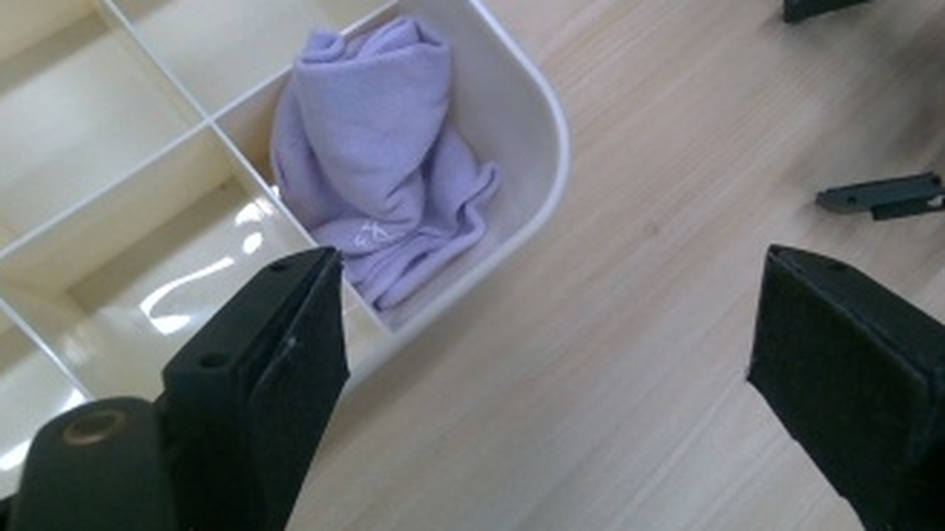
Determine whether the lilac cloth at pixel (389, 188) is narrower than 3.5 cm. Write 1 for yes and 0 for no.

0

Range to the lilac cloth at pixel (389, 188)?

15.5 cm

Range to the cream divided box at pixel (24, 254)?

13.4 cm

